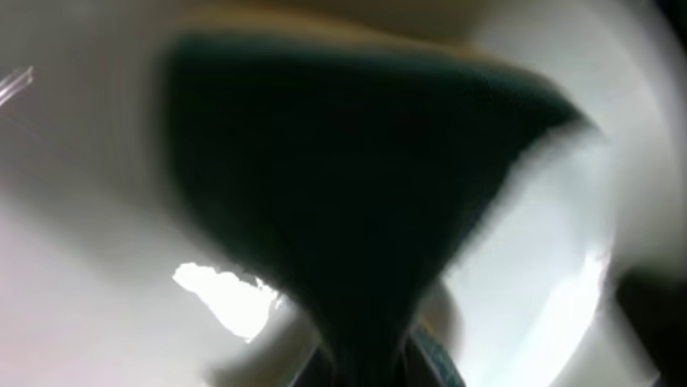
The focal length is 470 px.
(1) Please report the distance between the lens and the surface at 178,370. Reply in plain English.
Solution: About 11.3 cm.
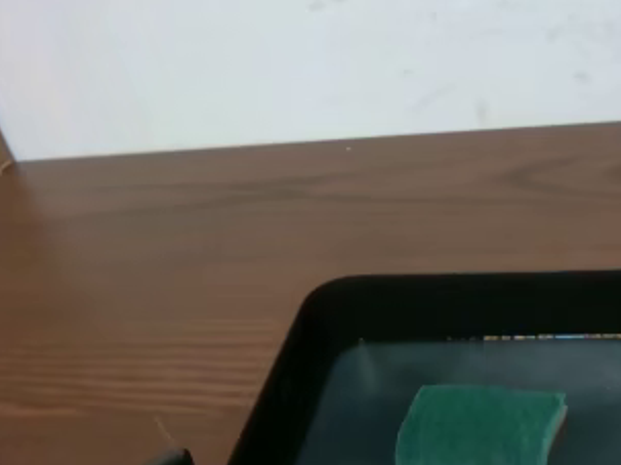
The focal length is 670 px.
(2) Please report the distance between the lens and the surface at 201,371. Reply in plain English.
Solution: About 39.1 cm.
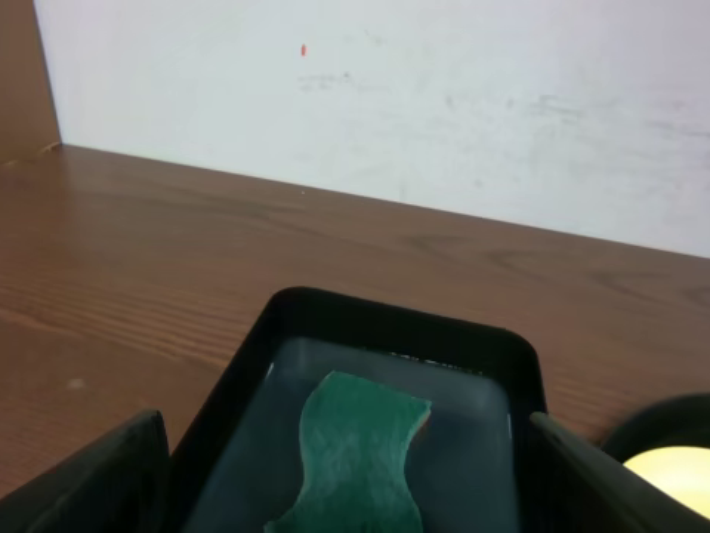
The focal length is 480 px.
(3) Please report the distance between the lens and the surface at 441,213. Reply in plain English.
Solution: About 59.9 cm.
